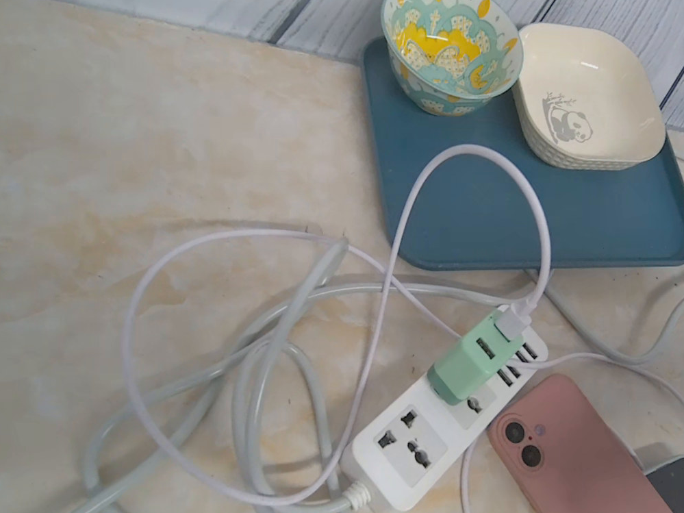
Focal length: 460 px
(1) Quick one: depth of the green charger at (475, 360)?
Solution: ~22.5 cm
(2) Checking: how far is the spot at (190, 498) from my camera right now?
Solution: ~23.8 cm
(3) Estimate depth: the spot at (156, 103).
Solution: ~36.6 cm
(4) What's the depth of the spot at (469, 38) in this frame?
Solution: ~41.3 cm
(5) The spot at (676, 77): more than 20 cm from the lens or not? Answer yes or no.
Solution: Yes
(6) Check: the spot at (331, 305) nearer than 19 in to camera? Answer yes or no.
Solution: Yes
